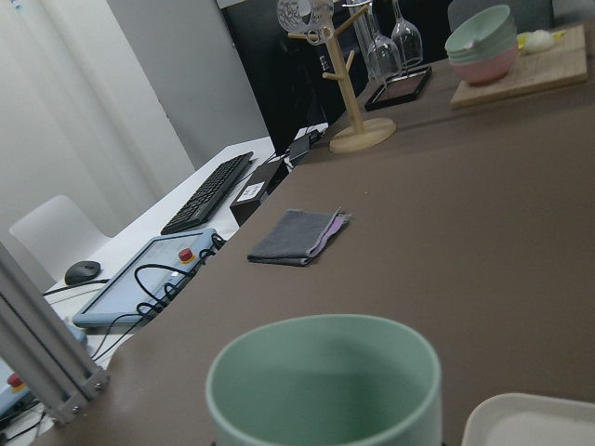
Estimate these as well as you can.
[INFO] farther target (the spot at pixel (330, 357), the spot at pixel (523, 216)): the spot at pixel (523, 216)
[INFO] the spot at pixel (554, 336) vs the spot at pixel (91, 110) farther: the spot at pixel (91, 110)
[INFO] the spot at pixel (109, 246) range from camera: 127.7 cm
[INFO] depth of the spot at pixel (273, 93): 98.4 cm
